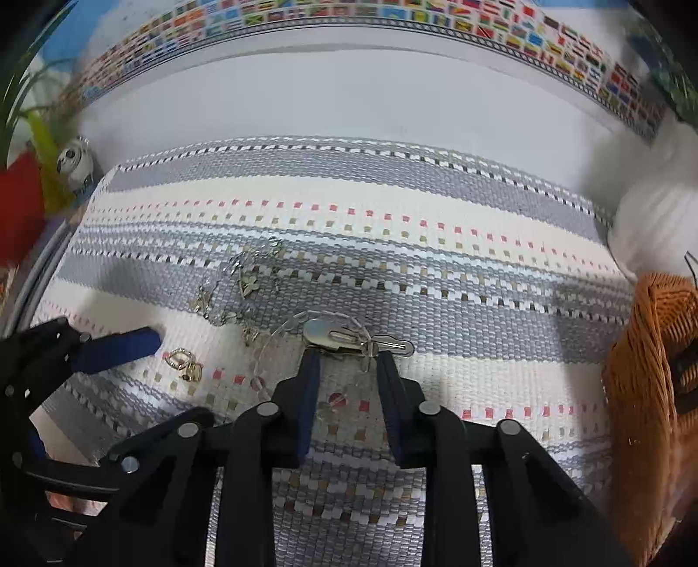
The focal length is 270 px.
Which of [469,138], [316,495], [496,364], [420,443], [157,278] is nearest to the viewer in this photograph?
[420,443]

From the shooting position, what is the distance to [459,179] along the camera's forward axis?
0.20m

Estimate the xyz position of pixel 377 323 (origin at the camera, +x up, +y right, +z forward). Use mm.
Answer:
(-18, 16, 142)

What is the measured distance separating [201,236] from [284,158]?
0.320ft

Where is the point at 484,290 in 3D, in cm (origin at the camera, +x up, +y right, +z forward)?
(0.0, 8.5, 15.2)

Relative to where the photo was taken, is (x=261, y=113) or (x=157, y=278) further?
(x=261, y=113)

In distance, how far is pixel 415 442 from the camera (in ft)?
0.22

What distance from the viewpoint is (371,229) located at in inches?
6.88

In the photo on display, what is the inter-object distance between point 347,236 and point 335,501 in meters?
0.15

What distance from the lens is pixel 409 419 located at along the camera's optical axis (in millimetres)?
76

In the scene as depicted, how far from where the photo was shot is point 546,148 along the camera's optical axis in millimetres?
180

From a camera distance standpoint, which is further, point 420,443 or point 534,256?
point 534,256

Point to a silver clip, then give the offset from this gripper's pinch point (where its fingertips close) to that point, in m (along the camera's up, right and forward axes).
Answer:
(358, 339), offset (0.012, 0.004, 0.006)

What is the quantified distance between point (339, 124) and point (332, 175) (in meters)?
0.06

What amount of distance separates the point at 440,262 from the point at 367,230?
0.171ft

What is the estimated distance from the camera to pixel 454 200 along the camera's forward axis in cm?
18.8

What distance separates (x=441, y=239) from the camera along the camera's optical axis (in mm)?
171

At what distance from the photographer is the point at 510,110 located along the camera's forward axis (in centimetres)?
16.4
